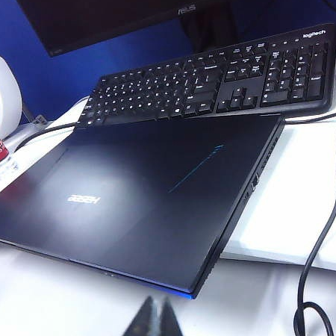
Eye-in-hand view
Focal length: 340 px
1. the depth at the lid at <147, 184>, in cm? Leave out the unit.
36.8
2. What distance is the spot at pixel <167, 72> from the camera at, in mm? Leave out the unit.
582
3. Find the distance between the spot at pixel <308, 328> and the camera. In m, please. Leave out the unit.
0.245
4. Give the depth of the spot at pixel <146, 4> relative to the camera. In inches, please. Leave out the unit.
20.6
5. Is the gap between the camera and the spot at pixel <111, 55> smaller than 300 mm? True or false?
false
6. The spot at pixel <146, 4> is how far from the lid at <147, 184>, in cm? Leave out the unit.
30.7
